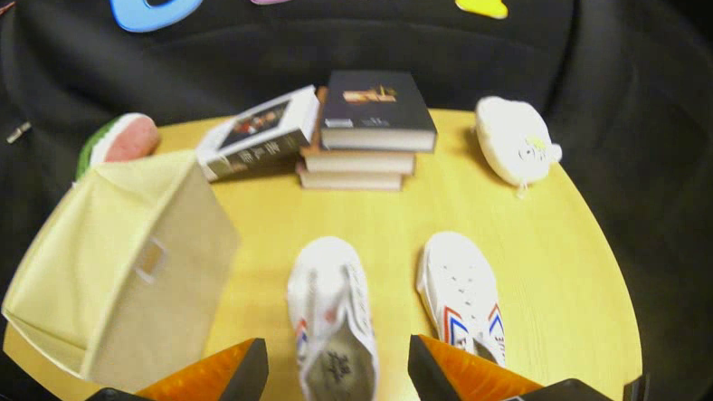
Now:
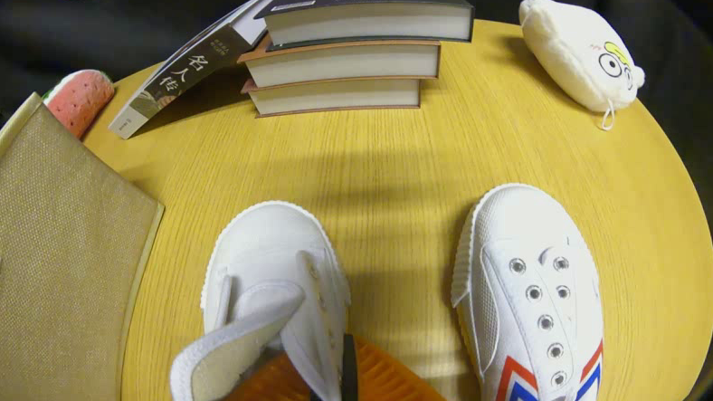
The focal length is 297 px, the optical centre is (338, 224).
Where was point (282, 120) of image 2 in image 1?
[319, 192]
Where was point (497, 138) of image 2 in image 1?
[444, 208]
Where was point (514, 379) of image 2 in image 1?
[450, 315]
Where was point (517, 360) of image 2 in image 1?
[449, 307]
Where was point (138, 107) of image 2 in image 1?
[214, 167]
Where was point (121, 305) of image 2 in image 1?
[215, 295]
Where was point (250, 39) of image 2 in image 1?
[308, 138]
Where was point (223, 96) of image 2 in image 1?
[271, 167]
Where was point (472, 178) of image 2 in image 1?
[428, 230]
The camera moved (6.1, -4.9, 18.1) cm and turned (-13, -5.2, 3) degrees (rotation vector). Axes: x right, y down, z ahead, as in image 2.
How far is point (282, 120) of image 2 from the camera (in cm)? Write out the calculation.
Match in image 1: (319, 192)
Lens distortion: too large to triangulate
Depth ≈ 27.9 cm
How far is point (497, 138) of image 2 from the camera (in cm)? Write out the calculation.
Match in image 1: (444, 208)
Lens distortion: too large to triangulate
Depth ≈ 22.4 cm
